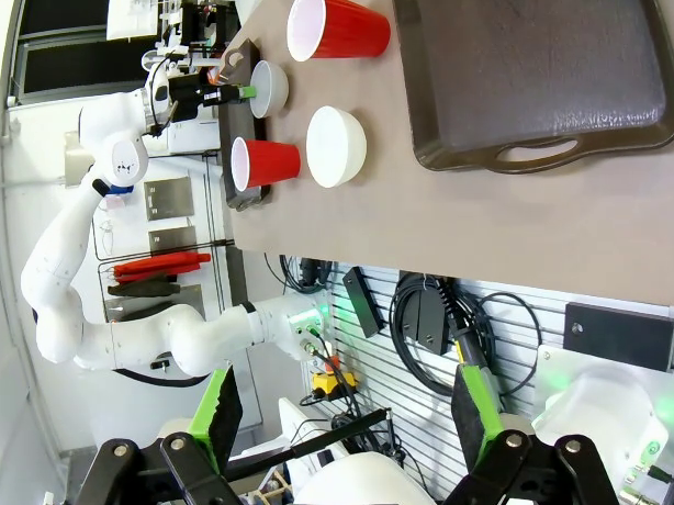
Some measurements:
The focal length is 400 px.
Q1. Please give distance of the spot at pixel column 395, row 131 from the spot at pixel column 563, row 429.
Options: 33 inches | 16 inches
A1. 16 inches

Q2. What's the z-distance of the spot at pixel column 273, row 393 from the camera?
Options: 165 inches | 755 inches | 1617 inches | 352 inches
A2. 165 inches

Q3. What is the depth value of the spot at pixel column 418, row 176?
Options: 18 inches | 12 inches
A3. 18 inches

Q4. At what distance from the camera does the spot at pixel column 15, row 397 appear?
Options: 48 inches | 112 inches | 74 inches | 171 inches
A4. 112 inches

